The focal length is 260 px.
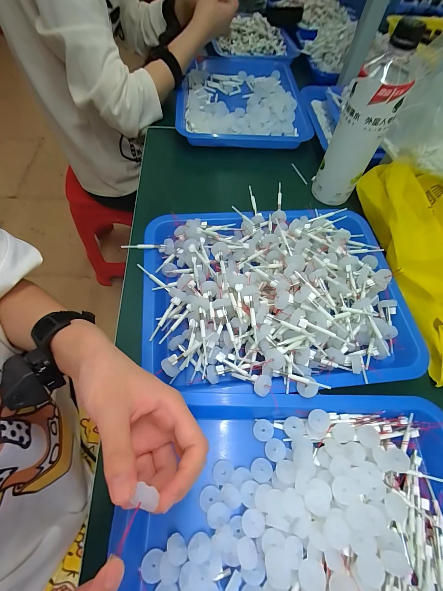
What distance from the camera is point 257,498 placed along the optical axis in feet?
0.746

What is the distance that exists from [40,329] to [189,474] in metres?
0.197

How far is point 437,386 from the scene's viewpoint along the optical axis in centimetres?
30.3

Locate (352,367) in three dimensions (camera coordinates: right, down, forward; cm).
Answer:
(14.6, 8.2, 28.2)

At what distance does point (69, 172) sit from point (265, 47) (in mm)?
654

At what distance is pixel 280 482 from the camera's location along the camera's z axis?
0.235 m

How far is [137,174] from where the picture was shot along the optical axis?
75.0cm

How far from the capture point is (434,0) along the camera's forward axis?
1.040 m

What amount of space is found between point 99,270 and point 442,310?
119.4cm

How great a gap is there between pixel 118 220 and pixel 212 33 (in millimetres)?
566

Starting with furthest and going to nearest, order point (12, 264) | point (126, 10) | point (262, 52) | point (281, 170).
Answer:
1. point (262, 52)
2. point (126, 10)
3. point (281, 170)
4. point (12, 264)

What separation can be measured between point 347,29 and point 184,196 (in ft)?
1.882

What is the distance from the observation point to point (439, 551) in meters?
0.216

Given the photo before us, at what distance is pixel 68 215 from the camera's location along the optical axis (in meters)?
1.346

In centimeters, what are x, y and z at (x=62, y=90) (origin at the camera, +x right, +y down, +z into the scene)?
(-33.5, -42.8, 58.5)

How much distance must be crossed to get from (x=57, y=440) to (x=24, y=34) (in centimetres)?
69.0

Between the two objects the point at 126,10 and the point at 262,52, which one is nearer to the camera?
the point at 126,10

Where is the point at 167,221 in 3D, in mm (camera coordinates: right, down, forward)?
(-76, -102, 380)

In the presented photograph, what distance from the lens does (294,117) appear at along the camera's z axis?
22.48 inches

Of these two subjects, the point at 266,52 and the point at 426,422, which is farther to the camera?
the point at 266,52

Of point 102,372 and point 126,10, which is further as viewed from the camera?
point 126,10

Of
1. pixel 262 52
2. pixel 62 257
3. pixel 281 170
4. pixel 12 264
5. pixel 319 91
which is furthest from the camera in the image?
pixel 62 257

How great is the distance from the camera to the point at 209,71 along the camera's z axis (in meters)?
0.665
